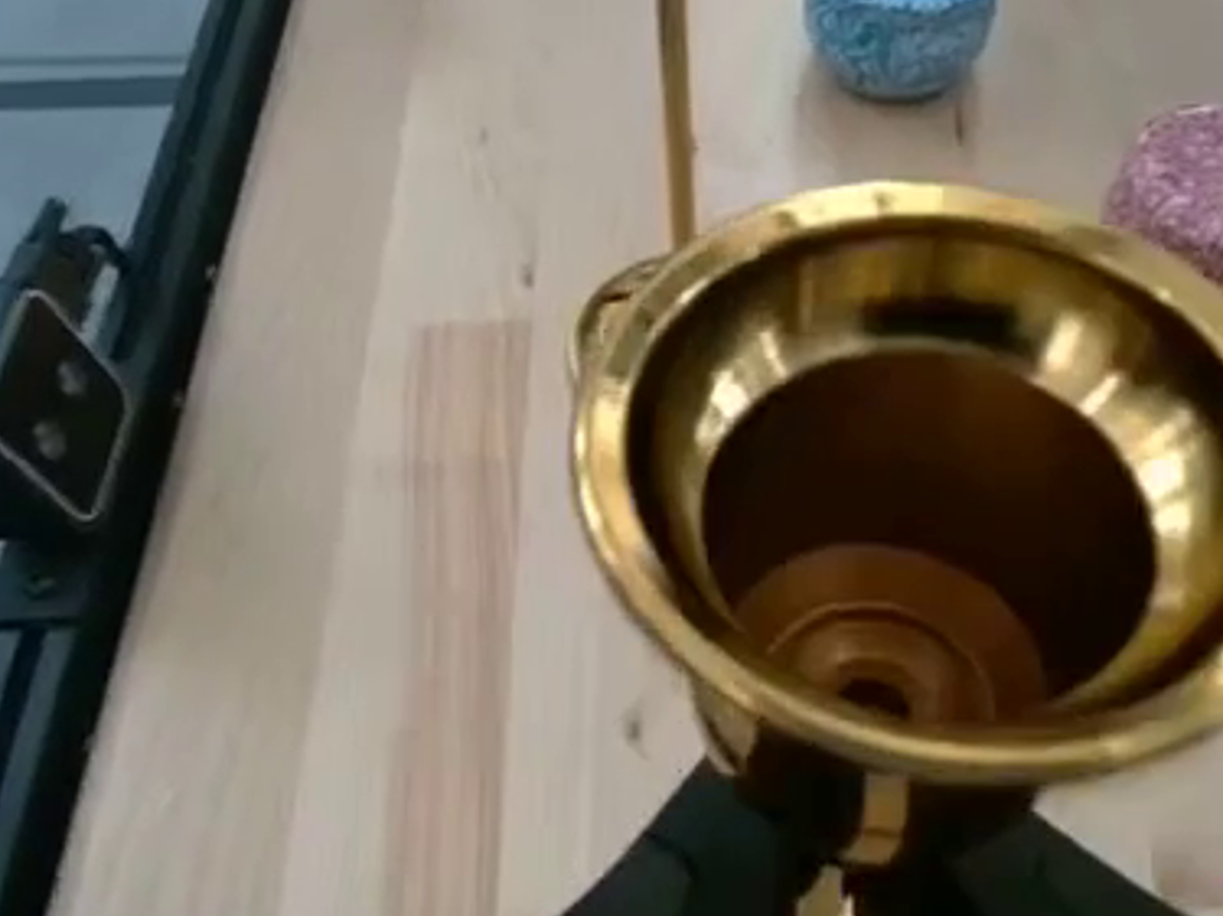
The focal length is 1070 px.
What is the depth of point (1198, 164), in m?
0.28
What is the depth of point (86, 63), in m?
1.69
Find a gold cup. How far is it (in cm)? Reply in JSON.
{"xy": [953, 474], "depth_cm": 8.7}
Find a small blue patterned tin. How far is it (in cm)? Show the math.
Pixel: (875, 53)
Edges: (813, 45), (983, 45)
Apparent size = 983 − 813 = 170 px
Actual size ≈ 5.4 cm
Depth = focal length × actual size ÷ apparent size = 1070 × 5.4 ÷ 170 = 34.0 cm
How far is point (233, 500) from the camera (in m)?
0.28
